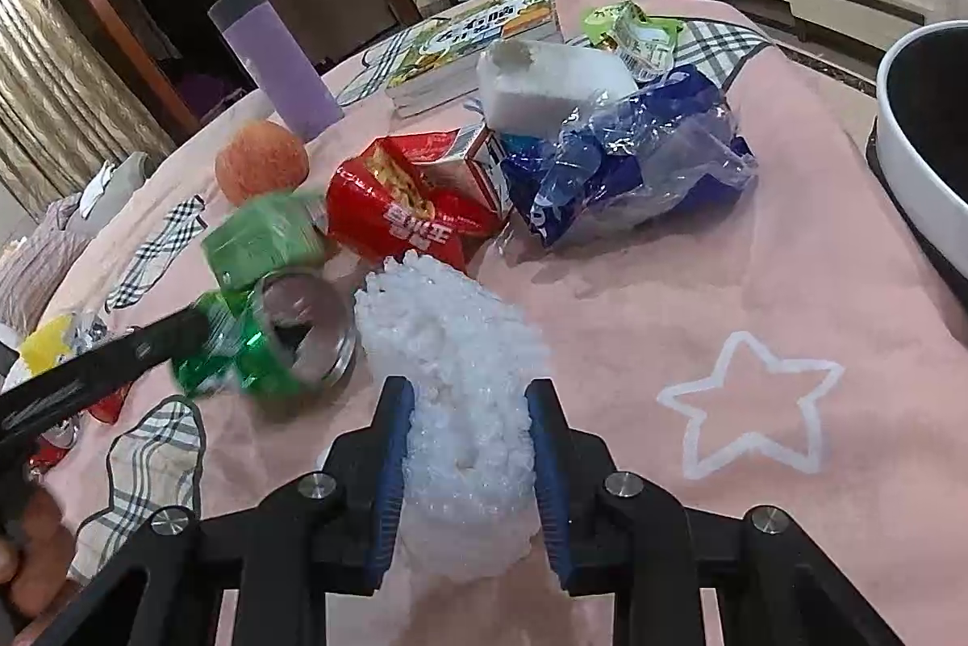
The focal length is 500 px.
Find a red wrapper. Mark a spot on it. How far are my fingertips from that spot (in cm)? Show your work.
Where the fingertips would meet: pixel (468, 400), depth ~ 12.9 cm
Red wrapper: pixel (383, 210), depth ~ 19.7 cm
Forward = object depth - fingertip depth = 19.7 - 12.9 = 6.8 cm
Right of the fingertips ~ -3.3 cm
Down from the fingertips ~ -5.8 cm
Distance = sqrt(forward**2 + right**2 + down**2) = sqrt(6.8**2 + (-3.3)**2 + (-5.8)**2) = 9.5 cm
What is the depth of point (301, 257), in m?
0.201
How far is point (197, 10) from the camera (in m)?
3.032
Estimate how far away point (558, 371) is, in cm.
17.5
